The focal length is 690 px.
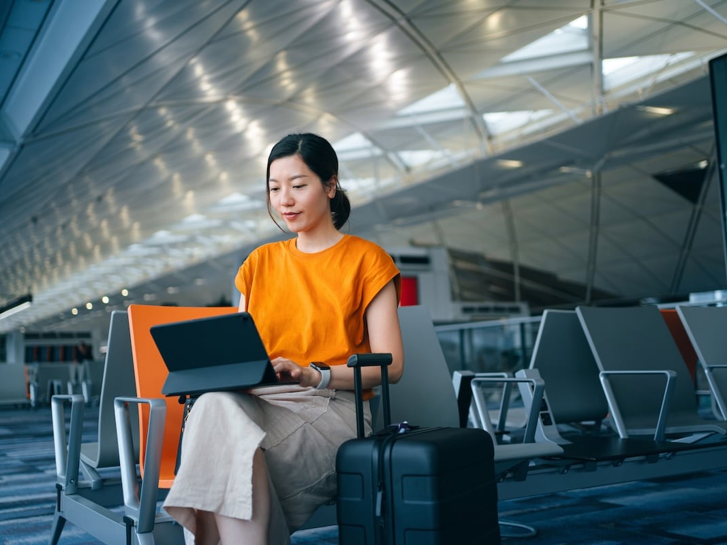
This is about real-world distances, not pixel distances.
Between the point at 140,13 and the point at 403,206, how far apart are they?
19.1 meters

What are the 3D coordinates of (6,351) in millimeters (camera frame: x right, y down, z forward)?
(-35631, 7920, 68559)

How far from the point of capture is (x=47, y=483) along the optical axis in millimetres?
5915

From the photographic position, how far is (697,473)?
554 centimetres

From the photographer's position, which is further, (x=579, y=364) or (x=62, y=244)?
(x=62, y=244)

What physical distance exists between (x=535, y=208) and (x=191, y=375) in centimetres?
3350

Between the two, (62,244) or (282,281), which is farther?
(62,244)

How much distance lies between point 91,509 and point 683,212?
3232cm

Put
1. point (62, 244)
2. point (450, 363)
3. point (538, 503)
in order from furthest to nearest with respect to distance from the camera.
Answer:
point (62, 244)
point (450, 363)
point (538, 503)

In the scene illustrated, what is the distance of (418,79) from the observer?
2134 centimetres

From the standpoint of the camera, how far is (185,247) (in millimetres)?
47641

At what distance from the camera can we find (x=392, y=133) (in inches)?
1039

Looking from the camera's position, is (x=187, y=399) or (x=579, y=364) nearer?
(x=187, y=399)

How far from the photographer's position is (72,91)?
12.7 m

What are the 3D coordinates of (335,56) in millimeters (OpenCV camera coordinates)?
(-747, -5756, 18460)

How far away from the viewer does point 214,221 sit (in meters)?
39.4

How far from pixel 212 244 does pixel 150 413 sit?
43.8m

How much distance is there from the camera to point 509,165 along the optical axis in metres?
23.9

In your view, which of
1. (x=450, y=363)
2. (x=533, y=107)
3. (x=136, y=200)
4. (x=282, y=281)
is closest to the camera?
(x=282, y=281)

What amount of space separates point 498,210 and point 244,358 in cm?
3442

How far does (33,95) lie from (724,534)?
42.0ft

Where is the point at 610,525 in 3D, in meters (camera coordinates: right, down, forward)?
(1.36, 1.40, 3.85)

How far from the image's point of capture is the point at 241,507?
6.12 ft
